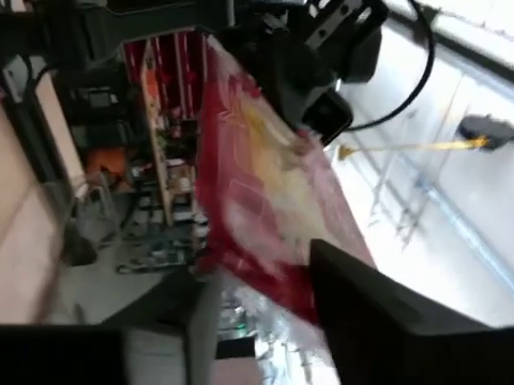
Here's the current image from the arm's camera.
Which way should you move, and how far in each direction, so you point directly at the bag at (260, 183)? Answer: Needs 0.1 cm left and 1.9 cm up to point at the bag at (260, 183).
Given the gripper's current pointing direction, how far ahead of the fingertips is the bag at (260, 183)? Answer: Around 1.3 cm to go.
